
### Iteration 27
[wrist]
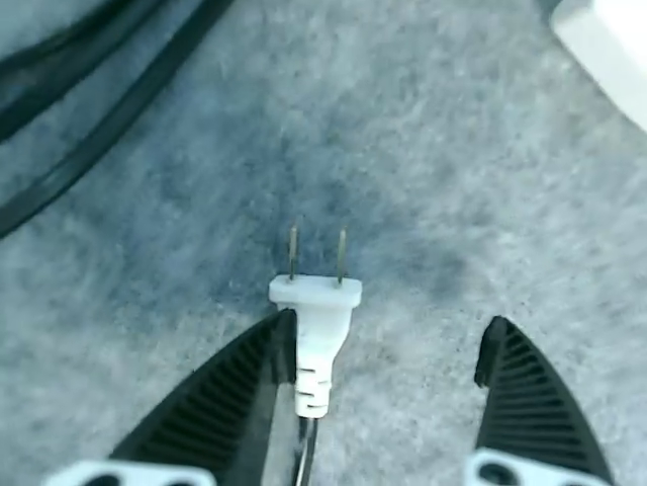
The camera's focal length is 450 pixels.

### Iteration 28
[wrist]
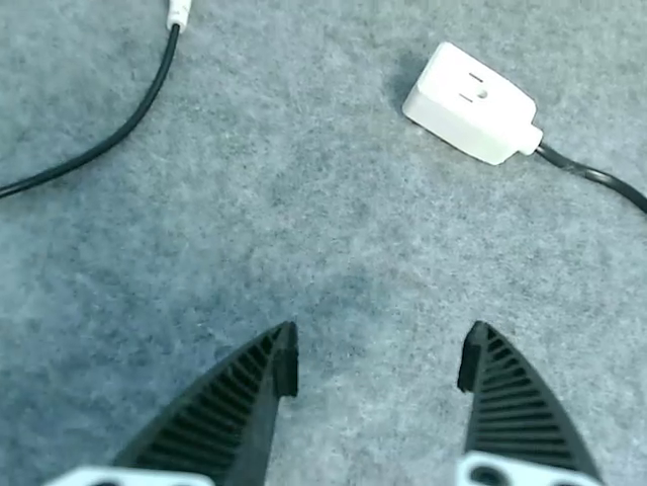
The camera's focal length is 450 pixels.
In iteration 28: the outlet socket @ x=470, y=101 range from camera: 0.189 m
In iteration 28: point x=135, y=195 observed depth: 0.167 m
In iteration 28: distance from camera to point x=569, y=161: 0.207 m
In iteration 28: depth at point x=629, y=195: 0.207 m
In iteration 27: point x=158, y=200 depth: 0.122 m
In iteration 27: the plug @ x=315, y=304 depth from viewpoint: 0.125 m
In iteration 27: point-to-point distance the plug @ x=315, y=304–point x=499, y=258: 0.057 m
